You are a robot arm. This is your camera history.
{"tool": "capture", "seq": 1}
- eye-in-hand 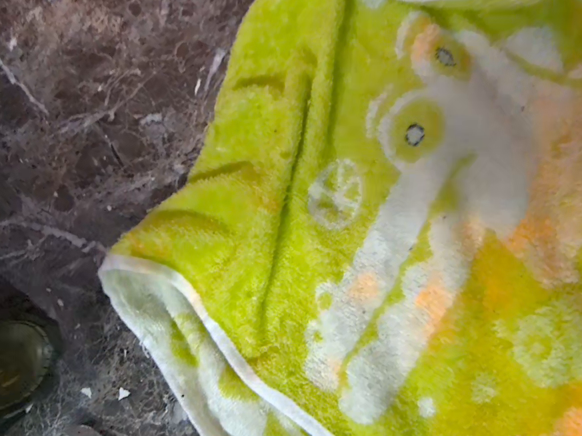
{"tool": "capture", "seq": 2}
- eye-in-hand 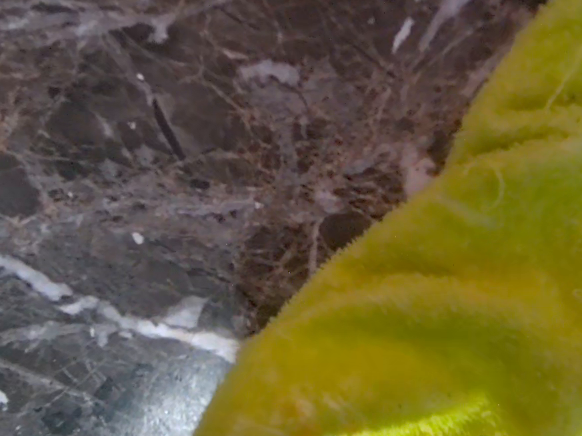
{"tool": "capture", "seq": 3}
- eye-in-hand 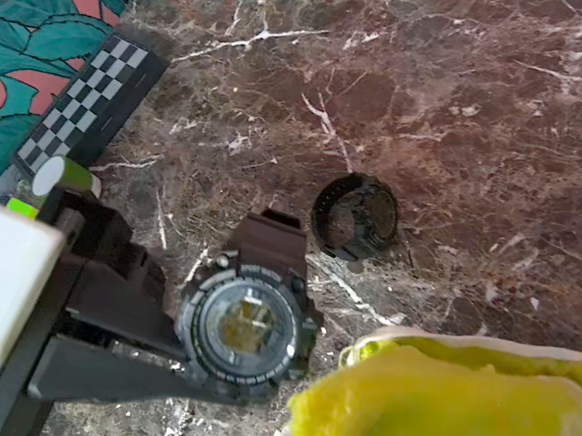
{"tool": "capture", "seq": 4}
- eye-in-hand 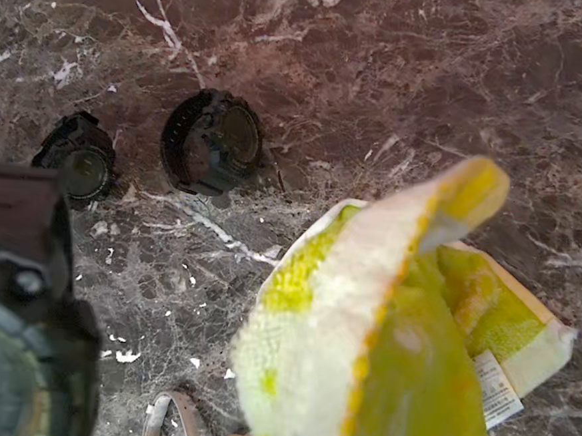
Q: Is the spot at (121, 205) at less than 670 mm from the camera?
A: yep
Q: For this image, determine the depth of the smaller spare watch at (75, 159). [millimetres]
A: 354
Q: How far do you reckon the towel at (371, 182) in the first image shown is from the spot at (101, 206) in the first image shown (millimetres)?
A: 171
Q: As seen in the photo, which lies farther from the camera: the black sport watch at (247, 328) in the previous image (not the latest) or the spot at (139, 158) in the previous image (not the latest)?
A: spot at (139, 158) in the previous image (not the latest)
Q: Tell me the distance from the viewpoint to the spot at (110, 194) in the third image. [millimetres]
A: 603
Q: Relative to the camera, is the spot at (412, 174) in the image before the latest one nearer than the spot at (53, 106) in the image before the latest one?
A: yep
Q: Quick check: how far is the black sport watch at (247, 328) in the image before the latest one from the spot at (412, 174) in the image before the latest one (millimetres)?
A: 287
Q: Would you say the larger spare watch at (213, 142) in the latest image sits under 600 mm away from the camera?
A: yep
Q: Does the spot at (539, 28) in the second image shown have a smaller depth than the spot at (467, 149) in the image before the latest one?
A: yep
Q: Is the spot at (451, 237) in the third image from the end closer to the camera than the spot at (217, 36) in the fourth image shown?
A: yep
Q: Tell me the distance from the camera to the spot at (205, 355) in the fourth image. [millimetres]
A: 320
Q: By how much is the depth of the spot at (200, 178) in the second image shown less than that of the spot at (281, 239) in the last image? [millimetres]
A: 196
